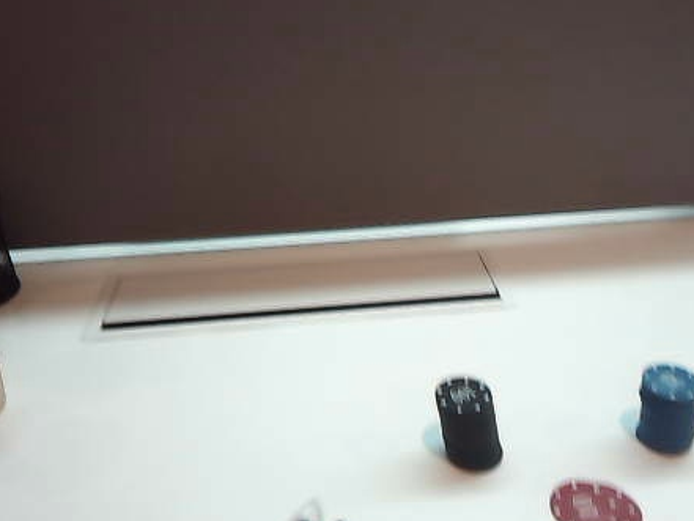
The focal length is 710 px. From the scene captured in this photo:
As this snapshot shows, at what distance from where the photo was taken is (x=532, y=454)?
0.50 metres

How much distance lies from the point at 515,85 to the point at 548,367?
28.7 cm

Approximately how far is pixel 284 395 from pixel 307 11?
34.4cm

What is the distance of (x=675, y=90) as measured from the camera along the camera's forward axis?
2.351ft

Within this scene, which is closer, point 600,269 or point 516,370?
point 516,370

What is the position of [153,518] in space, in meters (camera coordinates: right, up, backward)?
(-0.126, -0.168, -0.475)

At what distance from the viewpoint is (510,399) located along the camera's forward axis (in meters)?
0.56

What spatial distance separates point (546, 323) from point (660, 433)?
0.569ft

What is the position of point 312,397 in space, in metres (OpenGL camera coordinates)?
(-0.027, -0.109, -0.571)

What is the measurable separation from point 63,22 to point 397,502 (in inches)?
19.58

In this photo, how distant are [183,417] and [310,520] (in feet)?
0.48

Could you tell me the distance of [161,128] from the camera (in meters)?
0.71

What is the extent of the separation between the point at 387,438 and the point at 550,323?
0.21 meters

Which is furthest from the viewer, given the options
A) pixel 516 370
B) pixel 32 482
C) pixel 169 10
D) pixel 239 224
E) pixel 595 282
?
pixel 239 224

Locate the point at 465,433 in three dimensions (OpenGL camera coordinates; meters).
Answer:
(0.079, -0.116, -0.474)

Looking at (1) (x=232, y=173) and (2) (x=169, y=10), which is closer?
(2) (x=169, y=10)

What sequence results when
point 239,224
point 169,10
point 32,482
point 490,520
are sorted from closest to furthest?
point 490,520 < point 32,482 < point 169,10 < point 239,224

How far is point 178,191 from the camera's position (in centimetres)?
74.5

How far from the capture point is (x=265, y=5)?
25.58 inches

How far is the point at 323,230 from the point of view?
78.2 cm

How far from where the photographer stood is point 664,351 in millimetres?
598

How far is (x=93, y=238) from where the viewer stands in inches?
30.30

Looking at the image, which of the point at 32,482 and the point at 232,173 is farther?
the point at 232,173
